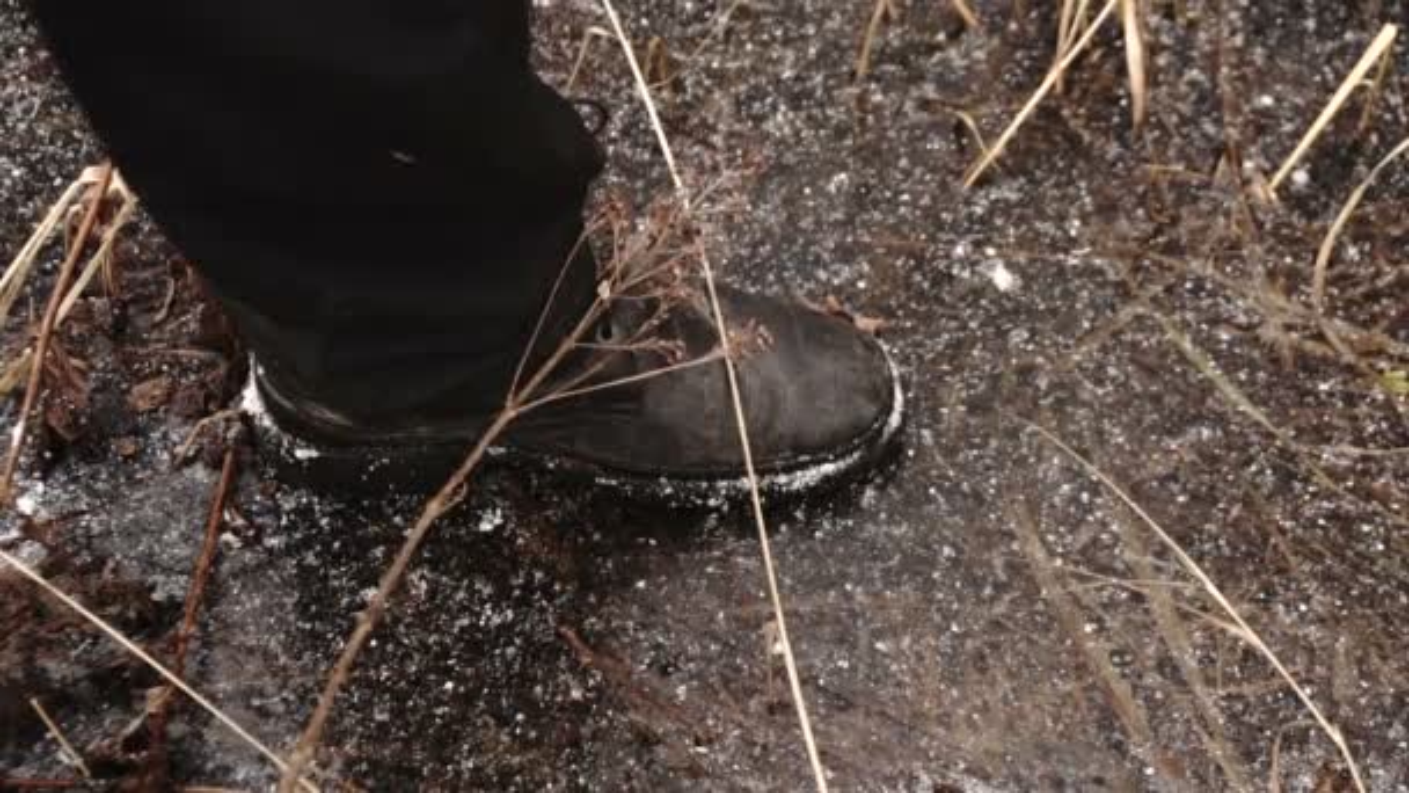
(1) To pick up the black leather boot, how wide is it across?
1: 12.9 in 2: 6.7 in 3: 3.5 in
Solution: 3
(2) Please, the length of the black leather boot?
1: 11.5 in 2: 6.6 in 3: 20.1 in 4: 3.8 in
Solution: 1
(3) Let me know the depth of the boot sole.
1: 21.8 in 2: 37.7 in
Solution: 2
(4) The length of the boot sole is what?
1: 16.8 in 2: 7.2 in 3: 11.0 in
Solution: 3
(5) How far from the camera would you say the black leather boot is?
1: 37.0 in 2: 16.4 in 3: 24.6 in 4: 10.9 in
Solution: 1
